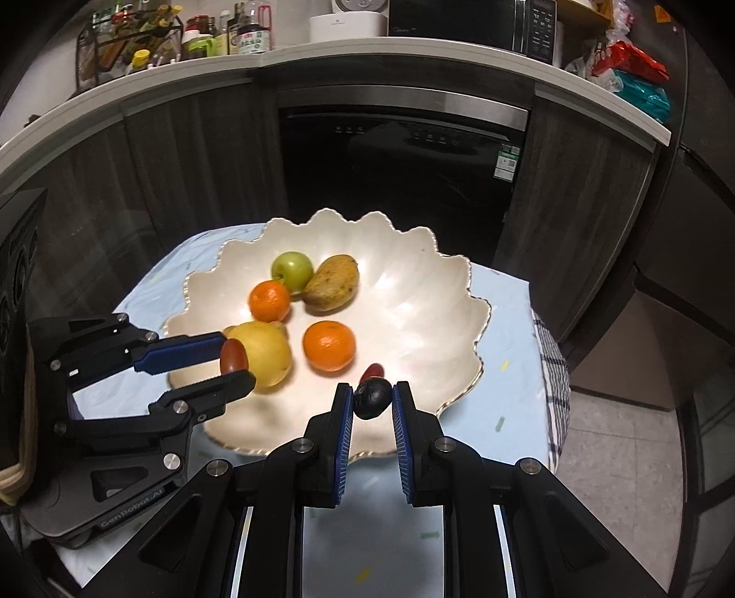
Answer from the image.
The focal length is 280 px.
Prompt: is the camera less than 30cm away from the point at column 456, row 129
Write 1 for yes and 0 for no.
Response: 0

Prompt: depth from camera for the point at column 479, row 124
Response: approximately 46.0cm

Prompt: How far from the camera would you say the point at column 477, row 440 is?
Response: approximately 21.0cm

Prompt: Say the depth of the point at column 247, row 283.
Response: approximately 30.3cm

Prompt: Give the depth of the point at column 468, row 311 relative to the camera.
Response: approximately 23.8cm

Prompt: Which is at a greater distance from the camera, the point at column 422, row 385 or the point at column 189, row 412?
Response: the point at column 422, row 385

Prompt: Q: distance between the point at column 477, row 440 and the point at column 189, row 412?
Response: approximately 21.2cm

